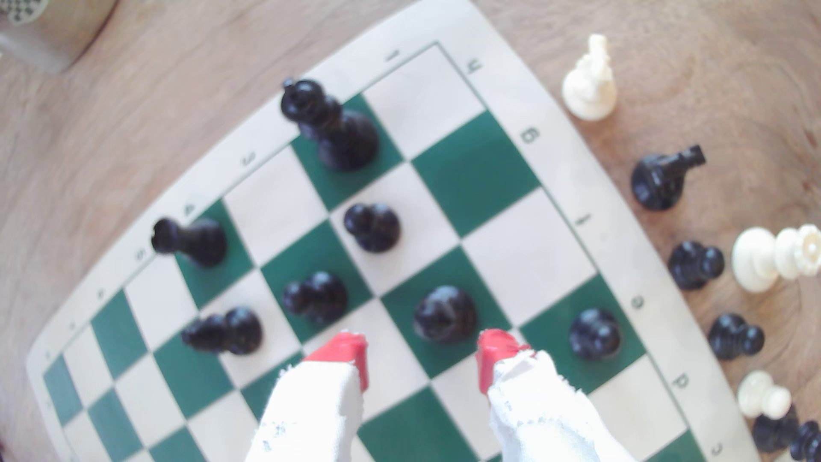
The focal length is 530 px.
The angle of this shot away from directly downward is 14°.
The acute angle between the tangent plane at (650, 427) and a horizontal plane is 0°.
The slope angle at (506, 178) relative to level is 0°.
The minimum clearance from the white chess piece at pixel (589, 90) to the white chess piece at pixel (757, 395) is 0.120 meters.
